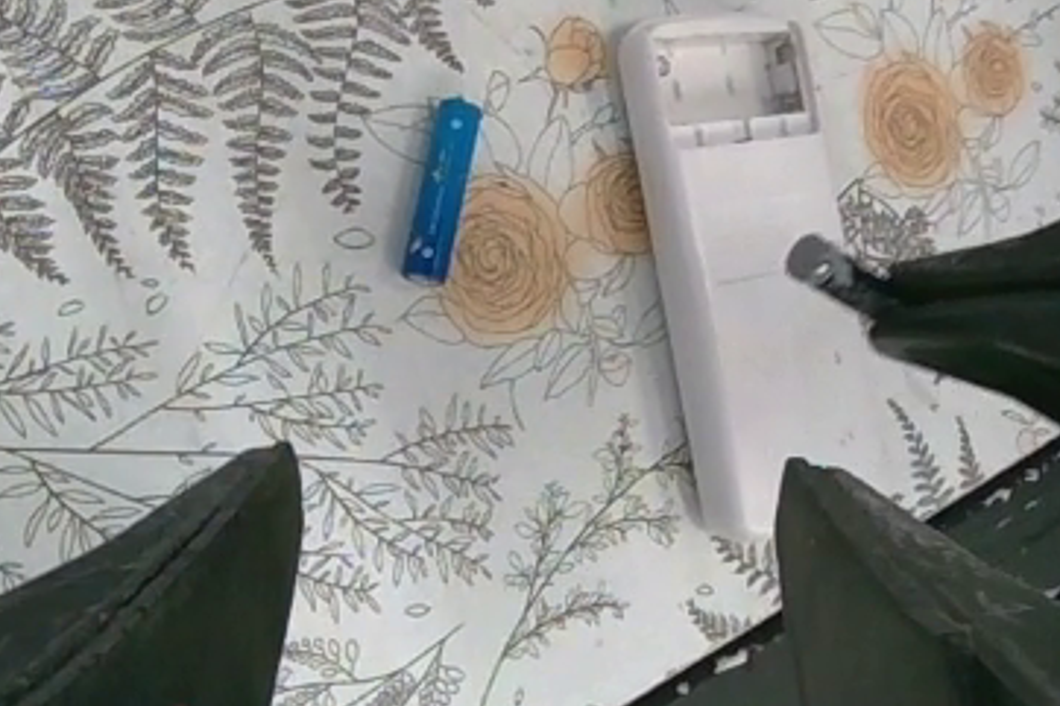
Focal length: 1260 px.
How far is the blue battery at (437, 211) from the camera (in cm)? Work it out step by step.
Real size ≈ 4.2 cm
Edges: (424, 278), (461, 101)
Apparent size = √((461 - 424)² + (278 - 101)²) = 181 px
Distance from the camera = focal length · real size / apparent size = 1260 · 4.2 / 181 = 29.2 cm
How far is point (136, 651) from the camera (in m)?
0.091
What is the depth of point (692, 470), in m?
0.324
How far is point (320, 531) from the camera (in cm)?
27.3
